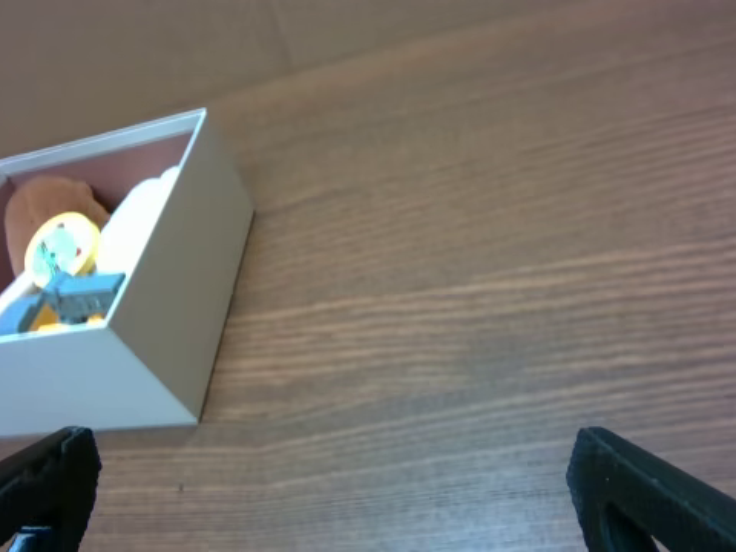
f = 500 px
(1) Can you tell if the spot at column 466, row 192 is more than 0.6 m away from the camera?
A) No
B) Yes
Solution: A
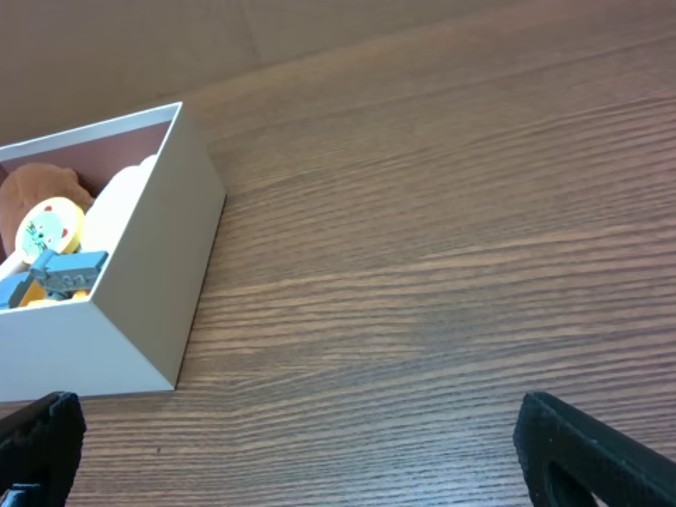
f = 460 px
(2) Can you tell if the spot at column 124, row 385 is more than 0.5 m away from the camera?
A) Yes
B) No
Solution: B
